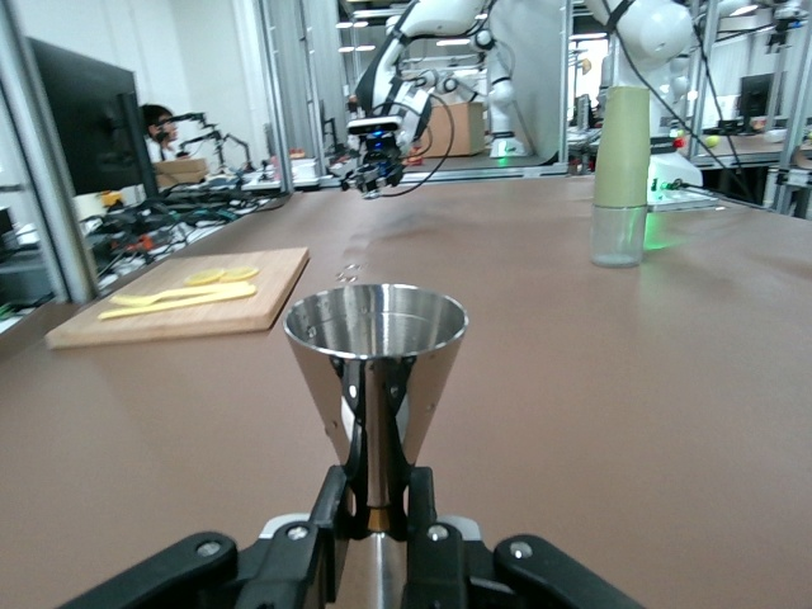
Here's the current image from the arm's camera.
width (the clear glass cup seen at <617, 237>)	0.069 metres.
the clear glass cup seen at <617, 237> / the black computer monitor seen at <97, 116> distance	1.218 metres.
